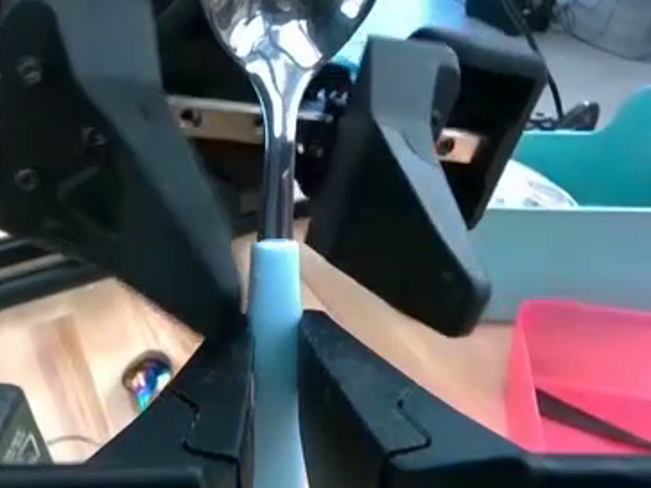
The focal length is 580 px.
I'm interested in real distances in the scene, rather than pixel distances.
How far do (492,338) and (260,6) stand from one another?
38.2 centimetres

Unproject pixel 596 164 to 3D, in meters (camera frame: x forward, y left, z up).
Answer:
(0.562, -0.237, 0.071)

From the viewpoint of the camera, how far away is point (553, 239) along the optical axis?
0.405 metres

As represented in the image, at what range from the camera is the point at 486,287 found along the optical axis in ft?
0.339

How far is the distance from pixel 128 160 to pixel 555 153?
1.690 feet

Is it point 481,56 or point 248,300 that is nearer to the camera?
point 248,300

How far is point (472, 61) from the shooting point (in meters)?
0.169

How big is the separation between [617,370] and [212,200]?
15.65 inches

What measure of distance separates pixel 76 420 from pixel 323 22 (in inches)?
13.33

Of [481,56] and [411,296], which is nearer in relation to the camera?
[411,296]

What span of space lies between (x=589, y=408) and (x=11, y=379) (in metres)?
0.396

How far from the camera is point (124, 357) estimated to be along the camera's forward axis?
1.362ft

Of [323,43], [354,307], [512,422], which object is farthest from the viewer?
[354,307]

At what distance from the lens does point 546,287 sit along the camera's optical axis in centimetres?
44.2

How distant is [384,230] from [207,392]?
0.065 meters

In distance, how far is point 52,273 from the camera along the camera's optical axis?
45.8 centimetres

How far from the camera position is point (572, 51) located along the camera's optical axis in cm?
324.4

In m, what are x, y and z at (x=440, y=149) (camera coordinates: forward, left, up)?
(0.185, -0.034, 0.029)

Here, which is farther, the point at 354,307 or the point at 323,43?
the point at 354,307

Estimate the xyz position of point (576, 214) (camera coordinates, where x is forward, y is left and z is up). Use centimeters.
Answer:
(38.9, -15.3, 1.8)

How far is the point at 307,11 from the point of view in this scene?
122 mm

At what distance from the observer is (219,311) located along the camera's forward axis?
8.4 centimetres

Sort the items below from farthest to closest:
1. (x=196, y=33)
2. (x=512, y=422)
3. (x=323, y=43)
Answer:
1. (x=512, y=422)
2. (x=196, y=33)
3. (x=323, y=43)
